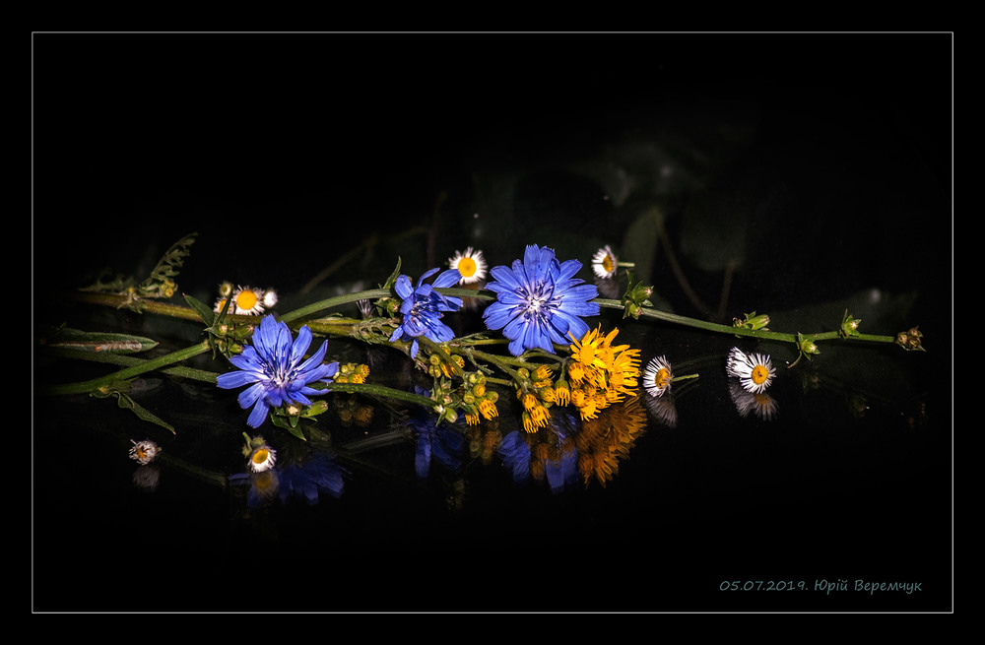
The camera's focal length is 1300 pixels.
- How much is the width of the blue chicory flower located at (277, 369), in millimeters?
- 32 mm
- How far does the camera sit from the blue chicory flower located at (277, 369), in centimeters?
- 37.5 cm
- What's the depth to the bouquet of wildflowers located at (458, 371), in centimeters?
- 39.1 cm
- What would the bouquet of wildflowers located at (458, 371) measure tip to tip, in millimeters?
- 267 mm
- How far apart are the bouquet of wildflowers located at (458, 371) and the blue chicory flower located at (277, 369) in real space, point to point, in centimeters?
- 5.4 cm
